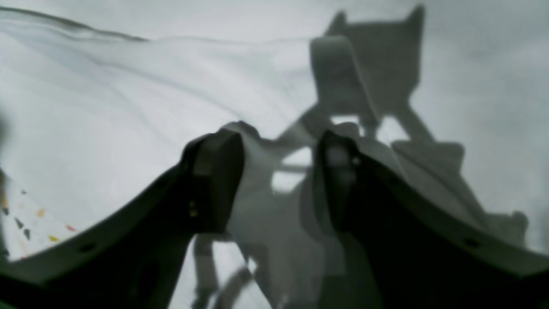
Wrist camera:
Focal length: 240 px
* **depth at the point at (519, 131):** 12 cm
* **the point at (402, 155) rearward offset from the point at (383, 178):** 3 cm
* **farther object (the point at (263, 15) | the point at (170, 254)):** The point at (263, 15)
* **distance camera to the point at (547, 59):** 11 cm
